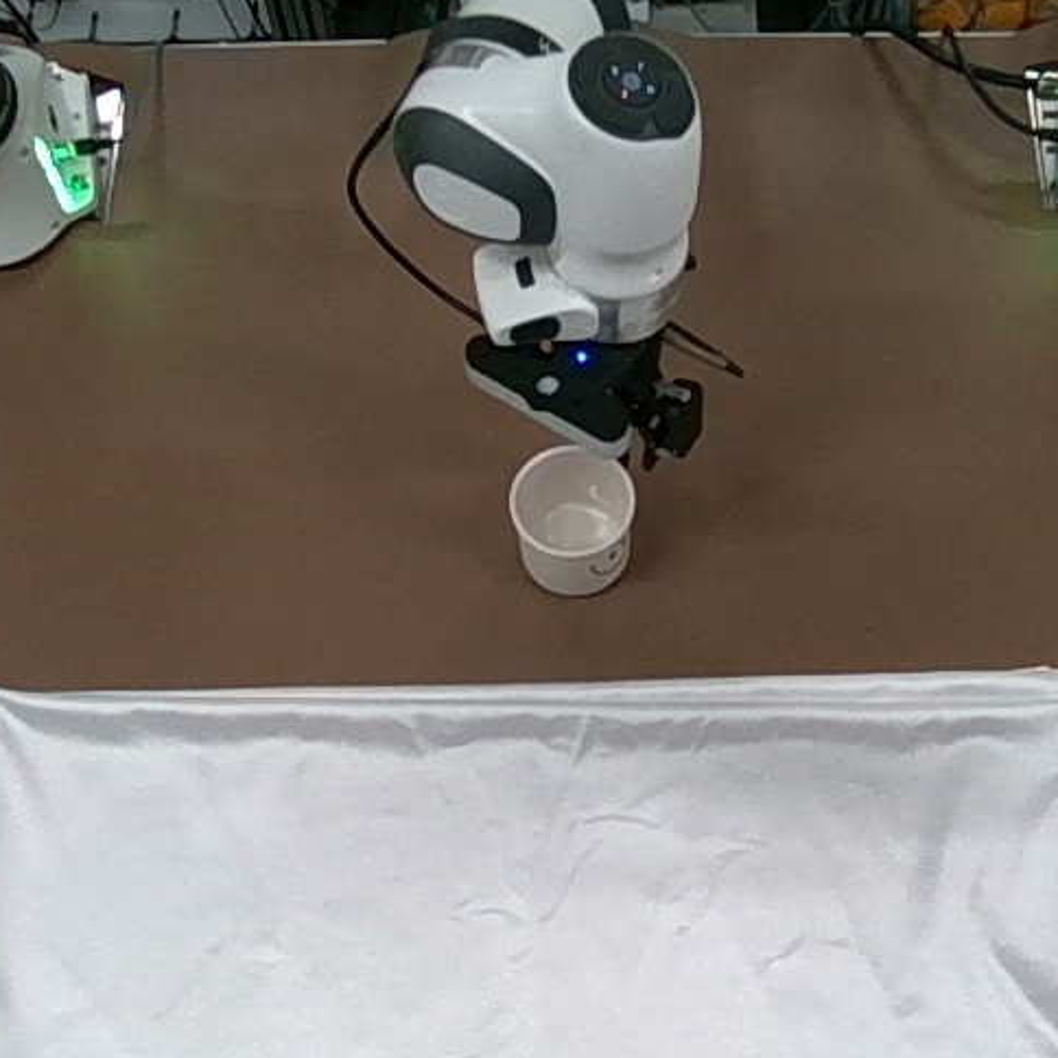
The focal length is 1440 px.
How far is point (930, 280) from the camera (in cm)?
124.9
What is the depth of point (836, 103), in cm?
131.4
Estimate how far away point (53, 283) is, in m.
1.26
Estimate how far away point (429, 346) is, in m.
1.23
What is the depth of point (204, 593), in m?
1.17
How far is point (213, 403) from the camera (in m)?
1.23
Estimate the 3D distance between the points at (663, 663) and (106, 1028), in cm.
49.8
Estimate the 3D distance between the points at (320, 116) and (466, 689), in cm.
59.3
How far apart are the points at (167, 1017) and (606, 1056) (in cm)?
32.0
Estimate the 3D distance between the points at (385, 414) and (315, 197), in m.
0.23
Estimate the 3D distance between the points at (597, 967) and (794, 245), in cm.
65.3
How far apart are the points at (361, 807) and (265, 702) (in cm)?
11.1
